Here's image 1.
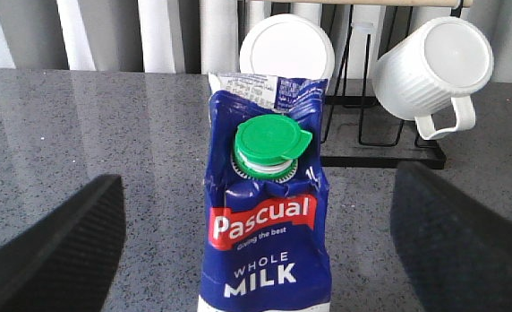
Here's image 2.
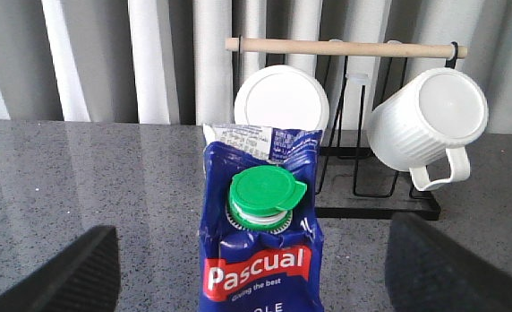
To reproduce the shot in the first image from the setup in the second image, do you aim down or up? down
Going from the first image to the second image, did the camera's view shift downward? no
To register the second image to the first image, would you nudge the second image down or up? up
